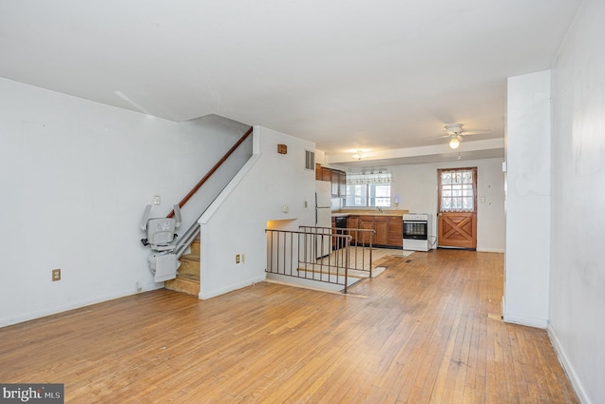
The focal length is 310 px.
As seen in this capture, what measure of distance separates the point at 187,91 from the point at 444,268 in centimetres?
511

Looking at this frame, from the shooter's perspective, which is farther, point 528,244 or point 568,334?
point 528,244

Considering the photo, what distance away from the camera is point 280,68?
2759mm

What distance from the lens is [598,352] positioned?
1606 millimetres

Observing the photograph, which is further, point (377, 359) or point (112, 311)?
point (112, 311)

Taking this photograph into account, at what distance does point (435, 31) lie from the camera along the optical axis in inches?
84.4

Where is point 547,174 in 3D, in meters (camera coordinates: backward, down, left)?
(-2.84, -0.25, -2.26)

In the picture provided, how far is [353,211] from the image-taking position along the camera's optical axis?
8.92m

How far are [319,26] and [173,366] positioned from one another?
8.62 ft

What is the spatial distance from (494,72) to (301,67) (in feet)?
5.90

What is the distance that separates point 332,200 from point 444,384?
21.8ft

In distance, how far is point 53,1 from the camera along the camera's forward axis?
1817 mm

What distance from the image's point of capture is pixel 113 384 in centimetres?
205

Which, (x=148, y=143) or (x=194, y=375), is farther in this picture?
(x=148, y=143)

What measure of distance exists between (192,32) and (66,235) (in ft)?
8.87

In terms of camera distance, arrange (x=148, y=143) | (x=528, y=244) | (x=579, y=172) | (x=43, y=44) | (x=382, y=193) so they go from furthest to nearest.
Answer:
1. (x=382, y=193)
2. (x=148, y=143)
3. (x=528, y=244)
4. (x=43, y=44)
5. (x=579, y=172)

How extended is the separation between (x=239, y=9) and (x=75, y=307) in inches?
141

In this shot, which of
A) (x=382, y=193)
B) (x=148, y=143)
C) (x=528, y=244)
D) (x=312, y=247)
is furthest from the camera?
(x=382, y=193)

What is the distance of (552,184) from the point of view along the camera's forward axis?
9.06ft

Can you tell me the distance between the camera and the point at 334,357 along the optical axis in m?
2.41

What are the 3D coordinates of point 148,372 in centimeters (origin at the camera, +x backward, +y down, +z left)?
(-220, 121, 110)

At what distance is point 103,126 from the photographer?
3717 millimetres

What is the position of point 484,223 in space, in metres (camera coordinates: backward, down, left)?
(-7.43, 0.52, -4.39)
